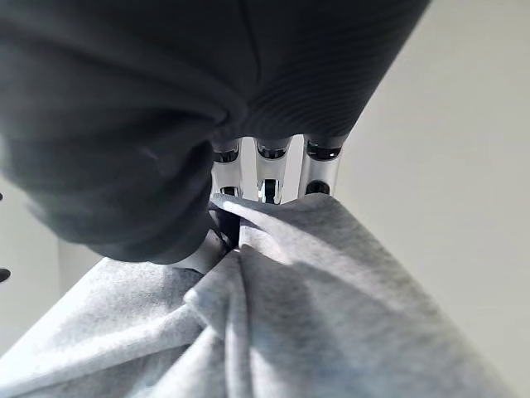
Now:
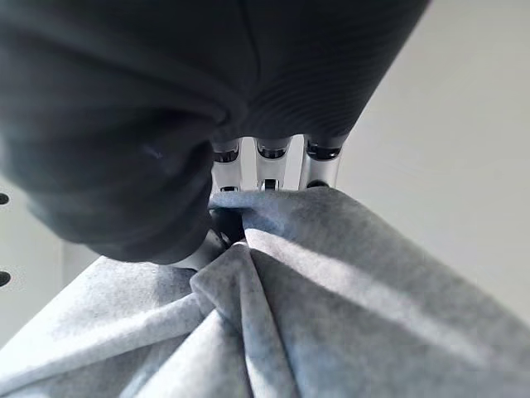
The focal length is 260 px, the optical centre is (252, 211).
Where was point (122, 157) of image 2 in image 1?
on the gripper
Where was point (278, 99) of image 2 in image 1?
on the gripper
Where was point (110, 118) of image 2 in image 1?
on the gripper
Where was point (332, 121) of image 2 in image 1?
on the gripper
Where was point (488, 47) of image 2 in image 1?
[487, 17]
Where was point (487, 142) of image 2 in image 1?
[486, 115]
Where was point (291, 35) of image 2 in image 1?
on the gripper
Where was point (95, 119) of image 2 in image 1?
on the gripper
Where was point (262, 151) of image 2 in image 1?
on the gripper
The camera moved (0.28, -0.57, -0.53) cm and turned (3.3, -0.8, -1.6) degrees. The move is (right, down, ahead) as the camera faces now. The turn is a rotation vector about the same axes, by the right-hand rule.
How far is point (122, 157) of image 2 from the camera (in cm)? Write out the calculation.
Same point in image 1: it moves with the camera, so can't triangulate
Depth ≈ 5.7 cm
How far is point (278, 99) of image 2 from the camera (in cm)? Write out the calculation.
Same point in image 1: it moves with the camera, so can't triangulate
Depth ≈ 7.4 cm
